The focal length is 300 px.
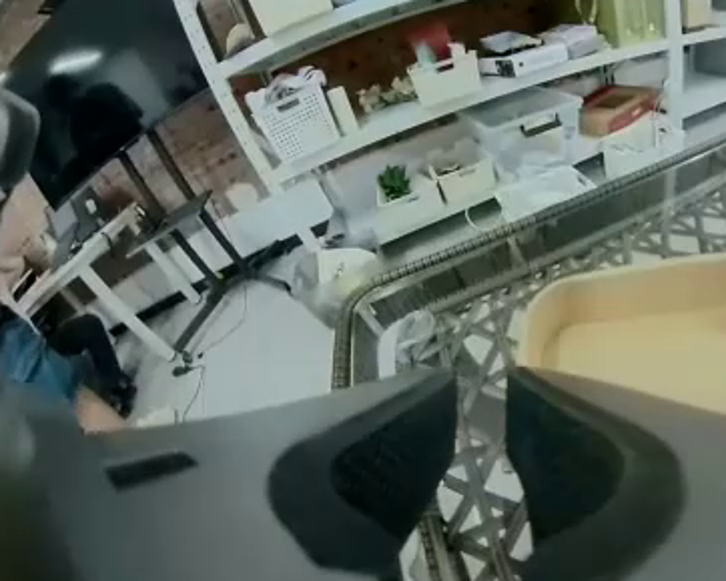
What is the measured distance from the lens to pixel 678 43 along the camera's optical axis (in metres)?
0.573

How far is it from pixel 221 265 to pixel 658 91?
9.663 feet

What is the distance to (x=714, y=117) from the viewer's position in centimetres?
80.9

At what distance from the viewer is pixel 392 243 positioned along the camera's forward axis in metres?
1.492

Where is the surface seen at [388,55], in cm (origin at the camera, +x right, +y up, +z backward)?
(4.9, 120.5, -130.0)

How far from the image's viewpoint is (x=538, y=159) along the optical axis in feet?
3.262

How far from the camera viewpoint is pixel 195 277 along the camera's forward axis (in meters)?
2.178

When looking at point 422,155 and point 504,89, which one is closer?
point 504,89

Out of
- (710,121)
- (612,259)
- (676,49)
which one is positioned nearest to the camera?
(612,259)

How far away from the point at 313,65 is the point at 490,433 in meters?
1.743

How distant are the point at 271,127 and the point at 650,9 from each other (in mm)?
1699

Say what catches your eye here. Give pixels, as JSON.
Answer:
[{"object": "container", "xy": [704, 343]}]

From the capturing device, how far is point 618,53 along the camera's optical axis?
69.2 centimetres

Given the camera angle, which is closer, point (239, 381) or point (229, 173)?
point (239, 381)

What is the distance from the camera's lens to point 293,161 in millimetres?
1040

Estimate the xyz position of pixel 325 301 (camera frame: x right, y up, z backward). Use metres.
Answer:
(-0.144, -0.043, -1.240)

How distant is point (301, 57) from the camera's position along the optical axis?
4.367 feet

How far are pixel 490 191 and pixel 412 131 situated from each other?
0.688 metres
